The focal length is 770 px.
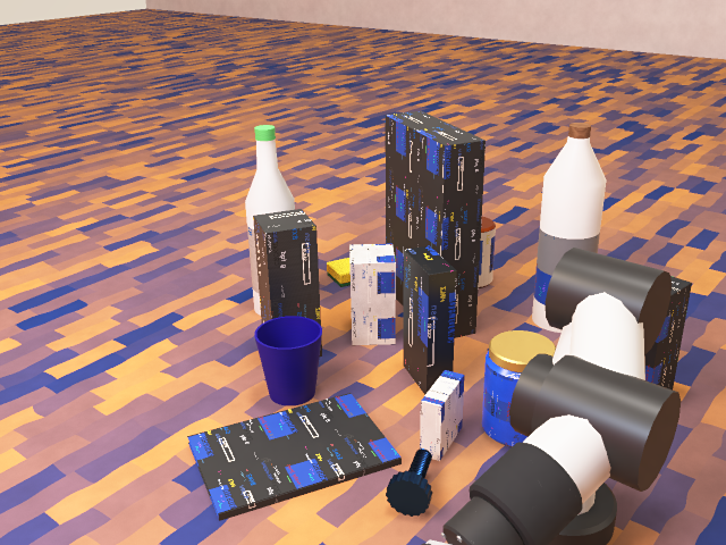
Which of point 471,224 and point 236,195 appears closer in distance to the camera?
point 471,224

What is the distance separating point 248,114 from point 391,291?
1587 mm

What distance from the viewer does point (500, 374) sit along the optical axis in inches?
34.94

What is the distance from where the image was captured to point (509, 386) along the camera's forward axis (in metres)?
0.886

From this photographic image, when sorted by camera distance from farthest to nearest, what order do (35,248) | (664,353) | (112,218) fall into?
1. (112,218)
2. (35,248)
3. (664,353)

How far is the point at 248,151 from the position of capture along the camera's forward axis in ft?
6.985

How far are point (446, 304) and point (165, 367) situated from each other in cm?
42.3

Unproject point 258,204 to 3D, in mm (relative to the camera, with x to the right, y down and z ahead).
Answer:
(-159, -102, 1160)

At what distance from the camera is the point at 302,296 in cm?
107.3

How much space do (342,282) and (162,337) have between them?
32.1 centimetres

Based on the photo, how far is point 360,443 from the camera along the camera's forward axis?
0.920 metres

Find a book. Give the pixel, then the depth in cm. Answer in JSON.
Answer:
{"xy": [289, 454], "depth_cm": 90.3}

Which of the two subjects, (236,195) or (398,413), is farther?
(236,195)

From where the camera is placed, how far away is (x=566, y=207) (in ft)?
3.592

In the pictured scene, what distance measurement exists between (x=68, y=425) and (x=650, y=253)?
1.053 m

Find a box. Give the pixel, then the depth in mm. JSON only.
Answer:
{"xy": [441, 413], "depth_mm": 876}

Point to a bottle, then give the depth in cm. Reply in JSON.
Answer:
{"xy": [567, 211], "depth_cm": 109.7}

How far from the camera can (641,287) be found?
69.7 centimetres

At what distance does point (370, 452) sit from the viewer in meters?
0.904

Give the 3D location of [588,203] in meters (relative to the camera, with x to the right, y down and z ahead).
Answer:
(0.320, -0.097, 1.090)
